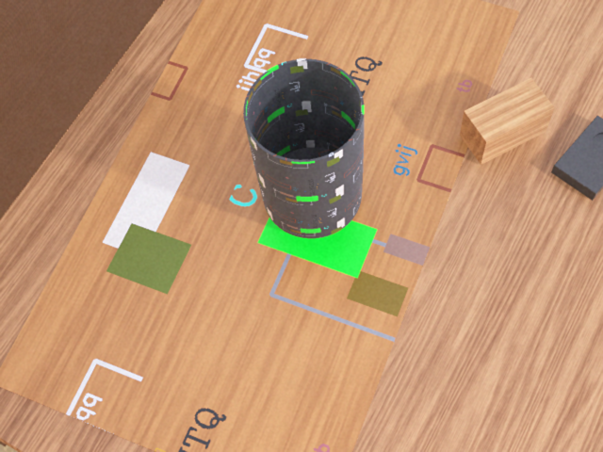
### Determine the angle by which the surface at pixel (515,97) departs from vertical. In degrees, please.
90°.

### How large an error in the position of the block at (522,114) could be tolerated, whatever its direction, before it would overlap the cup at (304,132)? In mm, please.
98 mm.

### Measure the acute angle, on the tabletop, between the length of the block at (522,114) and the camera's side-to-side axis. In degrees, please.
28°.

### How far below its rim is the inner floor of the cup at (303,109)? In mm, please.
128 mm.

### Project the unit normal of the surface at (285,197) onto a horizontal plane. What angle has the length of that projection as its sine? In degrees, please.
89°.

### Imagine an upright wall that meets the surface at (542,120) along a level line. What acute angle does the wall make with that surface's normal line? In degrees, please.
90°.

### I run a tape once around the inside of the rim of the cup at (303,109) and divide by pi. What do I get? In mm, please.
85 mm.

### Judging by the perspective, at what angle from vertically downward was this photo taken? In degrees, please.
25°.

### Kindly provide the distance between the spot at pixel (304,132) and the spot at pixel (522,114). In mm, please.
183 mm.

